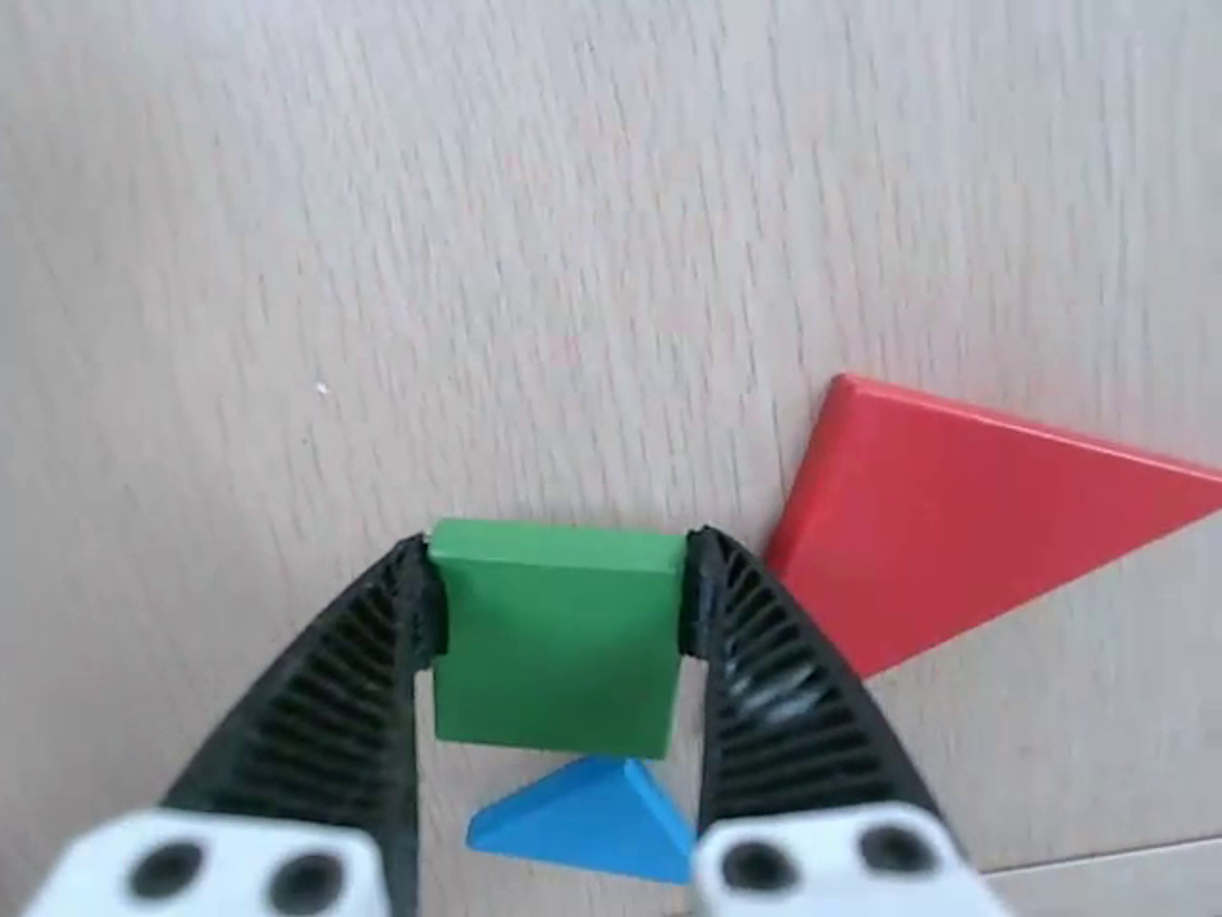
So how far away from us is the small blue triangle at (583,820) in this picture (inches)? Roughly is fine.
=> 6 inches.
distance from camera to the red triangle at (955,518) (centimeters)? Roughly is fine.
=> 14 centimeters.
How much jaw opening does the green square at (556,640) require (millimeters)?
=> 34 millimeters.
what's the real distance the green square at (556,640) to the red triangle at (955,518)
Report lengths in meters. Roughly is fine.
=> 0.07 meters.
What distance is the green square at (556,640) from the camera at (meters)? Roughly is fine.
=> 0.13 meters.
